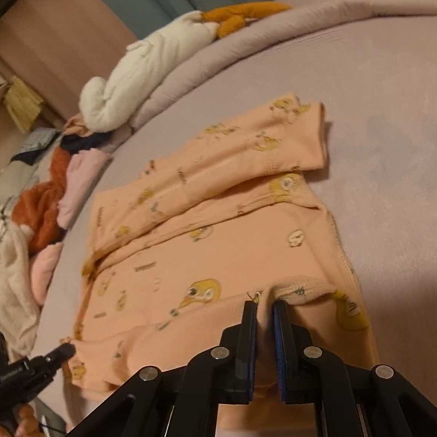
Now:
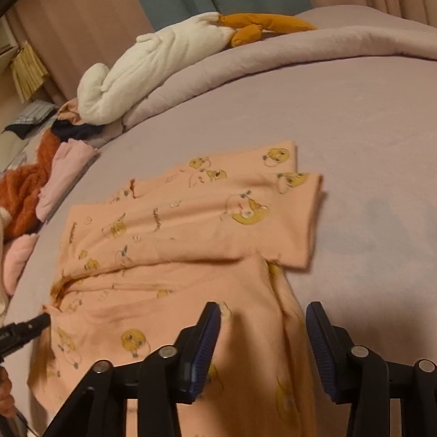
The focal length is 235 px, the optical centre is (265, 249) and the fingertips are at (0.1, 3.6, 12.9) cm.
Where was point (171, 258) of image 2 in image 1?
[201, 196]
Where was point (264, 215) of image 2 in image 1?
[279, 143]
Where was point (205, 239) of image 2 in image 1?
[231, 169]
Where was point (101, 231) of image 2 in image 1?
[128, 205]
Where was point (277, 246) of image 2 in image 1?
[295, 156]
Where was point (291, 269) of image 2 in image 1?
[311, 175]
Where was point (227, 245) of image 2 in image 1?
[252, 165]
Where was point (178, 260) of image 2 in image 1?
[208, 196]
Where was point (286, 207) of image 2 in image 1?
[297, 131]
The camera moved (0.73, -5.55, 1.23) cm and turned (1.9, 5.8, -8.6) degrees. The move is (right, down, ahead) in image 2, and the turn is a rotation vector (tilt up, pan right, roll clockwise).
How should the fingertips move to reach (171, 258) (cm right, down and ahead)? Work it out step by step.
In image 1: (201, 196)
Lens distortion: small
With the camera's turn undone = (201, 196) rotated by (-1.9, -5.8, 8.6) degrees = (184, 192)
Disparity in y = 192 − 258 = -66 px
Pixels from centre = 192 − 249 = -57 px
Depth = (focal length × move down − pixels from centre × move ahead) ÷ disparity = (235 × (-5.55) − (-57) × 1.23) ÷ (-66) = (-1304.25 − (-70.11)) ÷ (-66) = -1234.14 ÷ (-66) = 18.7 cm
Right of the camera ≈ -7.8 cm
Down from the camera ≈ 0.8 cm
Offset = (right, down, depth) − fingertips = (-7.8, 0.8, 18.7) − (0.1, 3.6, 12.9) = (-7.9, -2.8, 5.8) cm
Between the fingers? no
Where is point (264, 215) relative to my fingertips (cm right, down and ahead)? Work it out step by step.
In image 1: (279, 143)
Lens distortion: too large to triangulate
Depth by eye ≈ 16.8 cm
Right of the camera = (x − centre x) × depth ÷ focal length = (264 − 265) × 16.8 ÷ 235 = -0.1 cm
Down from the camera = (y − centre y) × depth ÷ focal length = (215 − 249) × 16.8 ÷ 235 = -2.4 cm
Offset = (right, down, depth) − fingertips = (-0.1, -2.4, 16.8) − (0.1, 3.6, 12.9) = (-0.2, -6.0, 3.9) cm
Between the fingers? no
